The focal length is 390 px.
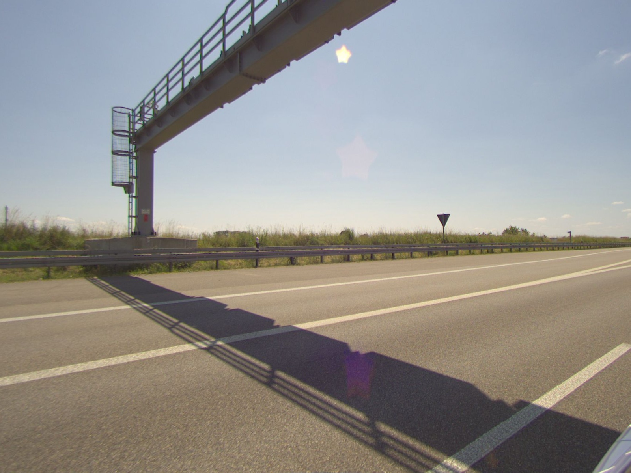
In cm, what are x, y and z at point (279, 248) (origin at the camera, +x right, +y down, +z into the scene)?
(-176, 56, 1908)

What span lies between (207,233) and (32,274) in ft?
28.5

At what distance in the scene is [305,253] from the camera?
65.0 ft

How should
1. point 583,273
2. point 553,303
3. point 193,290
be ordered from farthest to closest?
point 583,273 → point 193,290 → point 553,303

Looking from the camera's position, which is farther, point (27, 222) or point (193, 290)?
point (27, 222)

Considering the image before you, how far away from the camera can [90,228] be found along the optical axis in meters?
18.4

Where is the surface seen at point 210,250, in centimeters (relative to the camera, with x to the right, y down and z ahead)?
(-450, 57, 1688)

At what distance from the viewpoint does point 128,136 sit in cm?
1749

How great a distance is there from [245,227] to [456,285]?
15.3 metres

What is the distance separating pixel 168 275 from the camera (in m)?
14.1

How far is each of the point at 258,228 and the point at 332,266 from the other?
19.0 feet

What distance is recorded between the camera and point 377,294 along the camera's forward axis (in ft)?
31.7

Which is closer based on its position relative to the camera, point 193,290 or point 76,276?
point 193,290

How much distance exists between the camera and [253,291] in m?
10.3

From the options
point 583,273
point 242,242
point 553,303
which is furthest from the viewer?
point 242,242

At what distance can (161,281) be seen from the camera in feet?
40.5

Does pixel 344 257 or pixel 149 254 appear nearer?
pixel 149 254

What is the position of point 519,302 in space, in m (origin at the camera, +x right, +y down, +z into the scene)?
(4.48, 1.40, 8.48)

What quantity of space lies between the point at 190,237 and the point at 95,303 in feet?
40.5

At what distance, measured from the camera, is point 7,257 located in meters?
14.7

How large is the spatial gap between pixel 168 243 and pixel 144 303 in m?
9.77

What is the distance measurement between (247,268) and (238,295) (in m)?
7.42

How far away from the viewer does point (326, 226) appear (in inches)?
986
